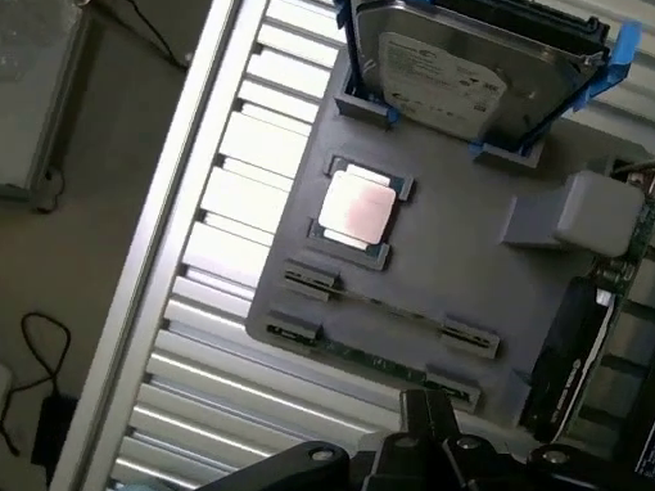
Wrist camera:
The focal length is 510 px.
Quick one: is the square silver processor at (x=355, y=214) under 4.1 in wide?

Yep

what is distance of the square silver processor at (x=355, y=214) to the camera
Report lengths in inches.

12.7 in

